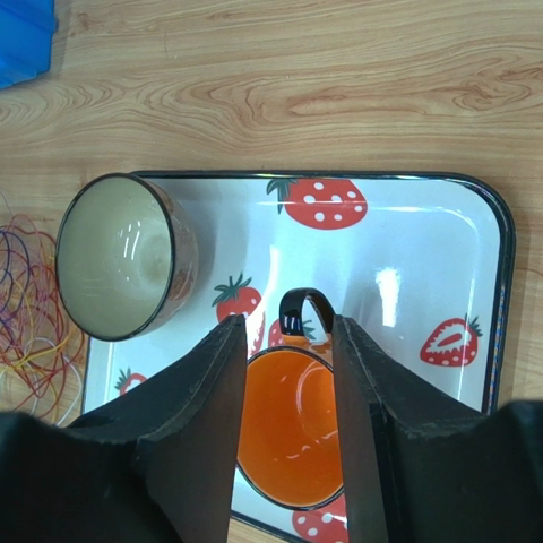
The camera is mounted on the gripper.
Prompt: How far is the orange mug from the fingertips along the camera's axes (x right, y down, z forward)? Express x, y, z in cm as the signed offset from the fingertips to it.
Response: 0.5, 9.3, 19.3

